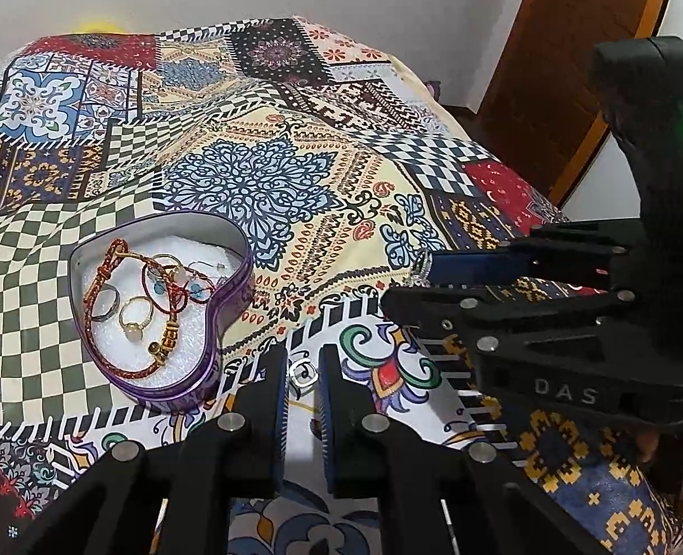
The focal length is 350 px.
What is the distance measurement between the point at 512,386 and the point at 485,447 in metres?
0.025

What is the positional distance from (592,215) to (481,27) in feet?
4.295

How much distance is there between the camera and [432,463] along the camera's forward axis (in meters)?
0.067

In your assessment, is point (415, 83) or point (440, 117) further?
point (415, 83)

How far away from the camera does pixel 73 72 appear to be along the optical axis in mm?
297

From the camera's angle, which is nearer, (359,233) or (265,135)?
(359,233)

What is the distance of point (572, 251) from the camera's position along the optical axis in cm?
13.6

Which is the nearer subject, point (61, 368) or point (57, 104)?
point (61, 368)

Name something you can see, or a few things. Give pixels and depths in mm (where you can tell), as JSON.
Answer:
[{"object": "purple heart-shaped tin", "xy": [215, 351], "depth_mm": 144}, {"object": "patterned bedspread", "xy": [283, 177], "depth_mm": 237}, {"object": "small silver ring", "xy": [303, 372]}, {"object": "wooden door", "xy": [580, 19]}]

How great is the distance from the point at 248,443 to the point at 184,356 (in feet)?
0.253

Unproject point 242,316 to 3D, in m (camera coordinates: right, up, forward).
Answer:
(-0.053, -0.021, 0.180)

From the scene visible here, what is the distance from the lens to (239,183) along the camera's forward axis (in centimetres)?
23.0

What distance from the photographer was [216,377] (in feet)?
0.505

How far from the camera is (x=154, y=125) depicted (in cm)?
34.2

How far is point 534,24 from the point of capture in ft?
4.292

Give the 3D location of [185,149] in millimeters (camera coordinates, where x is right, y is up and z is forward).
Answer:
(-126, 105, 250)

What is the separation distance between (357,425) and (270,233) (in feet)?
0.511

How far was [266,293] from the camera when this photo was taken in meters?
0.187
